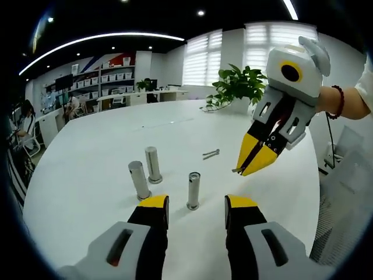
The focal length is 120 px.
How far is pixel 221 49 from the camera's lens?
248.2 cm

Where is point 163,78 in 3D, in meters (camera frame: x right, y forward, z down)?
(-1.420, 5.119, -2.999)

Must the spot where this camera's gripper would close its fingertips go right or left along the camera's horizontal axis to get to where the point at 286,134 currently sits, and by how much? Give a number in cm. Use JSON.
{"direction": "right", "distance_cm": 10.4}

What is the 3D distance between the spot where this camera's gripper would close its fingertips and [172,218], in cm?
6.4

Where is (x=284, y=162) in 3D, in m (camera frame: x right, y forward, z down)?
(0.258, 0.280, 0.057)

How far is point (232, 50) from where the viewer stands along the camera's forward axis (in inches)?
89.11

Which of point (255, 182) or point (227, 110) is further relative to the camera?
point (227, 110)

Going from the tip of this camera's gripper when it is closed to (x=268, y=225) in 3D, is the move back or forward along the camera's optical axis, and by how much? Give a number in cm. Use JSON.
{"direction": "back", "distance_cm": 6.0}

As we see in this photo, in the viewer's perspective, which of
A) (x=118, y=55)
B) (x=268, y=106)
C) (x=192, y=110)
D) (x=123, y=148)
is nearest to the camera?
(x=268, y=106)

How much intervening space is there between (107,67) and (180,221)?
18.618 feet

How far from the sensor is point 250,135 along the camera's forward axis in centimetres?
14.0

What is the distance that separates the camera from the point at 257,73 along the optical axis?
0.663 metres

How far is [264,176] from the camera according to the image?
0.229 meters

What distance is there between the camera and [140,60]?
413.5cm

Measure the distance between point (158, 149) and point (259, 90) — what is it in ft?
2.689

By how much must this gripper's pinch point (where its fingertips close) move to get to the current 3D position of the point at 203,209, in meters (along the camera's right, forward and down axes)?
(0.010, 0.048, 0.040)

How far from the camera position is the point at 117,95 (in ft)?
8.613

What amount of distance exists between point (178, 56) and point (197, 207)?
5.298 metres

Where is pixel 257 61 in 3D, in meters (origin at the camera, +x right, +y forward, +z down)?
(1.335, 1.948, -1.712)

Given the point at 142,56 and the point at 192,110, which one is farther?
the point at 142,56

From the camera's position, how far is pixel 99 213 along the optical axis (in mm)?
121

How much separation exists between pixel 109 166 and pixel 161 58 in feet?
20.035

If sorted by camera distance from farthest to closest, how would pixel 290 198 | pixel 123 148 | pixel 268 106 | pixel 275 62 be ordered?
pixel 123 148
pixel 290 198
pixel 268 106
pixel 275 62

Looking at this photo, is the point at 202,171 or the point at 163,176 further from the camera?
the point at 202,171

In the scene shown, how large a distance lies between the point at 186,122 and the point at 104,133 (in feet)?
1.162

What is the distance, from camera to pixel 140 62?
417.9 centimetres

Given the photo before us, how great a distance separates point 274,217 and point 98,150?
439 mm
